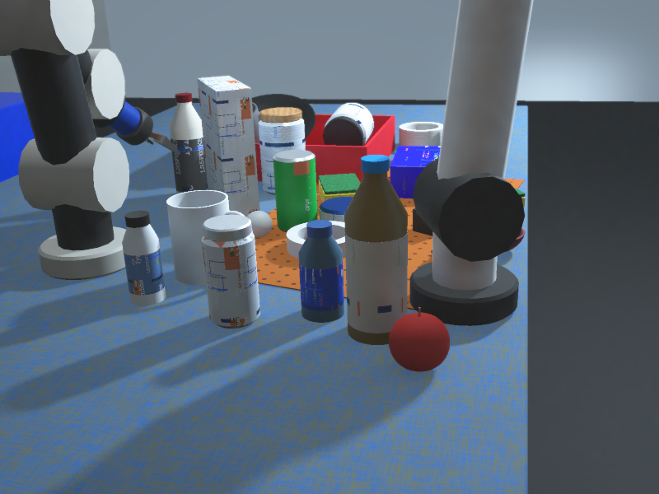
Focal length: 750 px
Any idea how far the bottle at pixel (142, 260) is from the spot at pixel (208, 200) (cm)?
15.3cm
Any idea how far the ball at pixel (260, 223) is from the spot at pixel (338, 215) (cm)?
12.4cm
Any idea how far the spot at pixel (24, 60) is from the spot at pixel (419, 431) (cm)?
66.7cm
